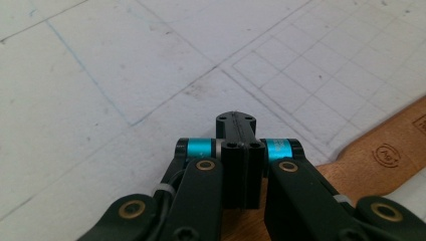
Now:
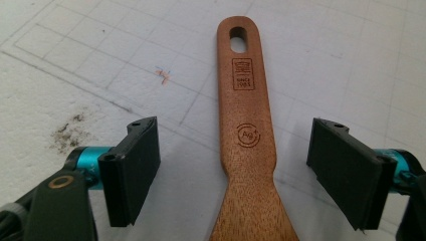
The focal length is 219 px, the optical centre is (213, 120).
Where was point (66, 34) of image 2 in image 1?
[282, 69]
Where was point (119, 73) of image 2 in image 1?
[339, 131]
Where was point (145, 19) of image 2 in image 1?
[365, 76]
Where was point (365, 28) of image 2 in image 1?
out of view
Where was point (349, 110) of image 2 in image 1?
out of view
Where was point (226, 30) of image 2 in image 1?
out of view
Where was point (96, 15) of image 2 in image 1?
[312, 57]
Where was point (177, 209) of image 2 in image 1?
out of view
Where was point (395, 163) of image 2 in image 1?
on the gripper
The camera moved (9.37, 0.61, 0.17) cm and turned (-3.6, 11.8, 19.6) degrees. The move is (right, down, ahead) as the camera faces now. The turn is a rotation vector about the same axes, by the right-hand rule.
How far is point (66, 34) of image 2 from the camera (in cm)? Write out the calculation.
Same point in image 1: (282, 69)
Lens distortion: small
Corrected for the turn = (282, 69) rotated by (3.6, -11.8, -19.6) degrees = (214, 44)
Disparity in x = 214 - 66 = 148 px
Pixels from centre = 214 - 213 = 1 px
Depth = (focal length * move right - pixels from centre * move ahead) / disparity = (219 * 9.37 - 1 * 0.17) / 148 = (2052.03 - 0.17) / 148 = 2051.86 / 148 = 13.9 cm
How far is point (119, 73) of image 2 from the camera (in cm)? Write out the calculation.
Same point in image 1: (339, 131)
Lens distortion: small
Corrected for the turn = (339, 131) rotated by (3.6, -11.8, -19.6) degrees = (280, 85)
Disparity in x = 280 - 119 = 161 px
Pixels from centre = 280 - 213 = 67 px
Depth = (focal length * move right - pixels from centre * move ahead) / disparity = (219 * 9.37 - 67 * 0.17) / 161 = (2052.03 - 11.39) / 161 = 2040.64 / 161 = 12.7 cm
